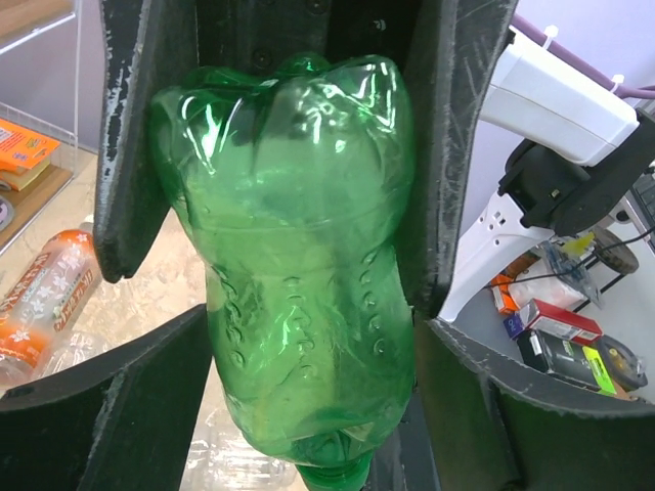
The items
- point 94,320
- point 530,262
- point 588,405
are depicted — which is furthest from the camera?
point 530,262

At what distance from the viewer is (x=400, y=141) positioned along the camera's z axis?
85 mm

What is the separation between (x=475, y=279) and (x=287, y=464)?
317 mm

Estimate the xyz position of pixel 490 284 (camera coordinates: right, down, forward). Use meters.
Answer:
(0.359, 0.083, 0.911)

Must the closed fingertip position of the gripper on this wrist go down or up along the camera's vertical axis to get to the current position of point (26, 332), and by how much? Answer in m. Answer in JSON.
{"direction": "down", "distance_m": 0.057}

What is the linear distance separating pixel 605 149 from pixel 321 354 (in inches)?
13.99

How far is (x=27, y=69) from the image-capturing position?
2.031 ft

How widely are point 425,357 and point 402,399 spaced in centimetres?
1.5

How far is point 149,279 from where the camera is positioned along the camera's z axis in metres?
0.553

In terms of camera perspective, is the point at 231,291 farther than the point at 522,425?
Yes

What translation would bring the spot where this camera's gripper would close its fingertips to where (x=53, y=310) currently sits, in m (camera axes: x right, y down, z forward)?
(-0.284, 0.040, 0.262)

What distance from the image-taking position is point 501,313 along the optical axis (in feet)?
2.885

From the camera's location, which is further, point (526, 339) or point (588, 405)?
point (526, 339)

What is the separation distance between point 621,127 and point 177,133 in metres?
0.373

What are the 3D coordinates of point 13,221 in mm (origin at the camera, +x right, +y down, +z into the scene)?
(-407, -35, 501)

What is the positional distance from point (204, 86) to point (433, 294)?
0.063 meters

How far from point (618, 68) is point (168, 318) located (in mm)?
800

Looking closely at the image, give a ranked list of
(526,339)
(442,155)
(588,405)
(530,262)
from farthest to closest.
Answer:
(530,262), (526,339), (442,155), (588,405)

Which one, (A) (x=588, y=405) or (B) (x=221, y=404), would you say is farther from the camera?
(B) (x=221, y=404)

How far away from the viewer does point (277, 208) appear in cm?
7.7

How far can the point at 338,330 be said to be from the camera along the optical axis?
0.319 feet

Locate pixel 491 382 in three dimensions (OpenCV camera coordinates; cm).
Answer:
(3.2, 2.7, 8.0)

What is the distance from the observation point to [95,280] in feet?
1.655

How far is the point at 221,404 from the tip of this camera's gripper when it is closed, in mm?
398

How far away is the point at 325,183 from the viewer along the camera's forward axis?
75 mm

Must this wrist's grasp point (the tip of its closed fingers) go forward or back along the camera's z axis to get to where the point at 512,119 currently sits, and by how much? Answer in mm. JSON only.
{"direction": "forward", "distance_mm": 166}

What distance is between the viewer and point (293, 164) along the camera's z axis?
73 millimetres
